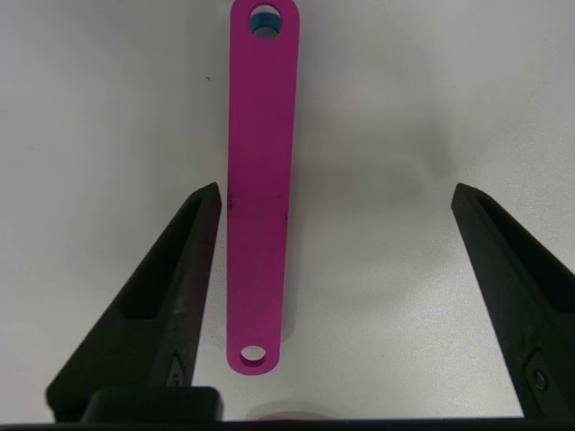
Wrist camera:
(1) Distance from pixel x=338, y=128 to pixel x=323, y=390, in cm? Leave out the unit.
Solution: 10.8
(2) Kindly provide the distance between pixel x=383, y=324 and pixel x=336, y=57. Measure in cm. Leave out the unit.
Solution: 10.0
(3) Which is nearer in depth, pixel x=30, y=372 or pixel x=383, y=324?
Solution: pixel x=383, y=324
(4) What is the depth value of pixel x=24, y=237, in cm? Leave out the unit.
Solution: 15.5
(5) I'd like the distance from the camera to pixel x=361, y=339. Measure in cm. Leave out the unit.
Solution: 15.3
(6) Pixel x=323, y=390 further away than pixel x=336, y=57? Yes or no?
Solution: yes
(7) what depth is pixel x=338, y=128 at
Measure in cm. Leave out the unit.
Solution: 13.0
